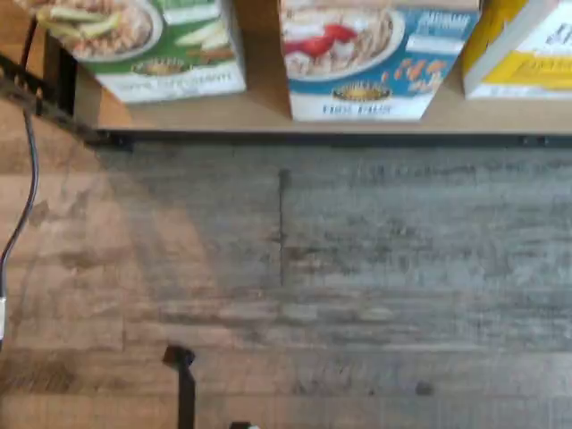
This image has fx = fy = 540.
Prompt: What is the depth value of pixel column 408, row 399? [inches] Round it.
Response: Roughly 23 inches from the viewpoint.

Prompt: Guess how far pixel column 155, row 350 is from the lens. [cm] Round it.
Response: The depth is 61 centimeters.

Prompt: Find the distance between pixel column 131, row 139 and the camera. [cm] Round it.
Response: Estimated at 60 centimeters.

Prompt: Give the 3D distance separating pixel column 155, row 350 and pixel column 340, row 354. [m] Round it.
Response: My estimate is 0.21 meters.

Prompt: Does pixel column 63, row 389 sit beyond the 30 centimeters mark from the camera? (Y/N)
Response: Y

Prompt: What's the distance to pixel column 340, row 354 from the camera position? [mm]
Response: Pixel column 340, row 354 sits about 594 millimeters away.

